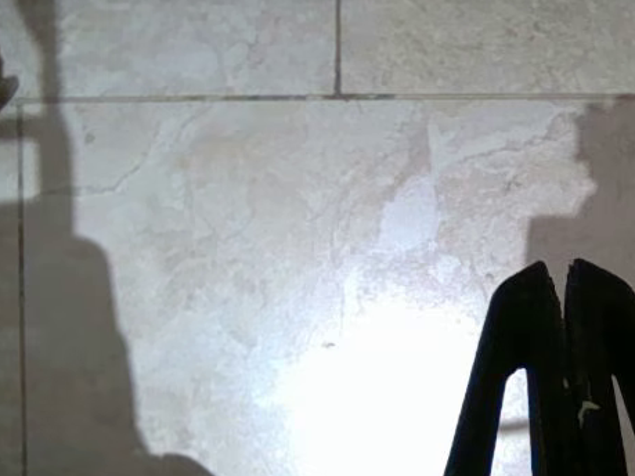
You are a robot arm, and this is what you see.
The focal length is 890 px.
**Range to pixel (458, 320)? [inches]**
Its depth is about 21.5 inches.

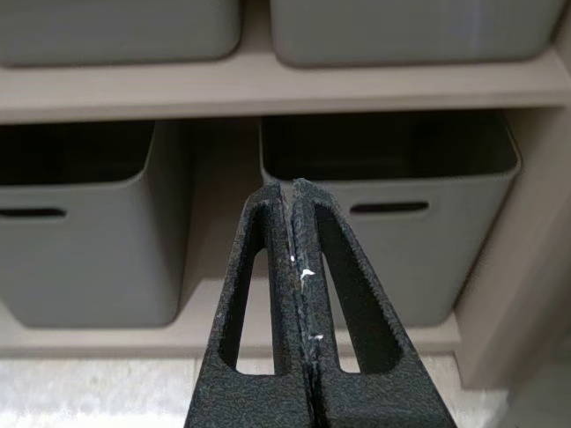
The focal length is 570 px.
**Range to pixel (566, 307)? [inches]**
Its depth is about 24.2 inches.

